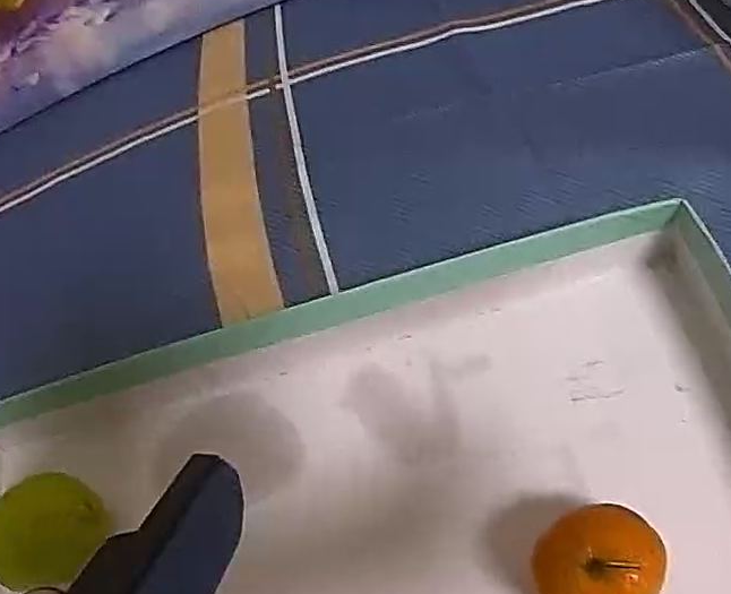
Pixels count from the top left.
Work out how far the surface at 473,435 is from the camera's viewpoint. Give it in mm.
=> 217 mm
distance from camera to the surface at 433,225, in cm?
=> 25.6 cm
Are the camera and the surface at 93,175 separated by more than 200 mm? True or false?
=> True
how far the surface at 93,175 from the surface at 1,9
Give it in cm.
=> 12.4 cm
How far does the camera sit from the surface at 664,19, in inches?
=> 11.3 in
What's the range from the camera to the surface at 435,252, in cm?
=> 25.0 cm
